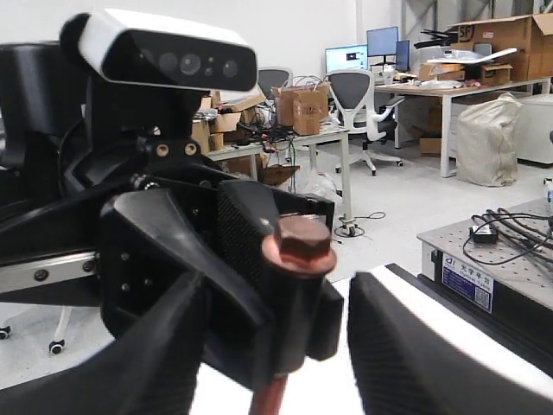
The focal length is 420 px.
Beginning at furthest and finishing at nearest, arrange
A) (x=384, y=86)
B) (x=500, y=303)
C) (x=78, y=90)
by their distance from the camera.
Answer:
1. (x=384, y=86)
2. (x=500, y=303)
3. (x=78, y=90)

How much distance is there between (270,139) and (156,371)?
7.481 ft

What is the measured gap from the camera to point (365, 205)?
289.1 centimetres

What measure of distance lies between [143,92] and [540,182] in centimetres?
323.3

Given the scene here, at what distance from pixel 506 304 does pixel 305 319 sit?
0.702 metres

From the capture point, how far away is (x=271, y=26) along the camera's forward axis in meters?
3.891

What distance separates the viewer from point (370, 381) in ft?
0.279

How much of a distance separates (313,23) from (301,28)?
142 mm

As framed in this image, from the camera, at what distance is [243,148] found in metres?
2.300

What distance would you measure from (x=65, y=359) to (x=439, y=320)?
167.9cm

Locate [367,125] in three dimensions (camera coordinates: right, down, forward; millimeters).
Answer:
(689, -495, 3333)

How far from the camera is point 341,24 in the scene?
13.892 feet

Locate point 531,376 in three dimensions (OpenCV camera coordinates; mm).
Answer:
(332, 248, 561)

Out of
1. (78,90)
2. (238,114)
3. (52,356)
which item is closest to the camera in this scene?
(78,90)

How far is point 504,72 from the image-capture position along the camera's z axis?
10.036 feet

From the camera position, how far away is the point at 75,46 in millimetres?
162

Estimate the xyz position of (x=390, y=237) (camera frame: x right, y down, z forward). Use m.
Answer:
(0.623, 0.276, 2.398)

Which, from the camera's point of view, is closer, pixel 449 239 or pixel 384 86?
pixel 449 239

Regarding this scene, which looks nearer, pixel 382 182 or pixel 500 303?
pixel 500 303

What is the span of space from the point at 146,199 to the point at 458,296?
778 mm

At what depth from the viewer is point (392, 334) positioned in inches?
3.24

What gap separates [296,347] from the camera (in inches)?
4.10

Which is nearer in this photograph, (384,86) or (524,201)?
(524,201)
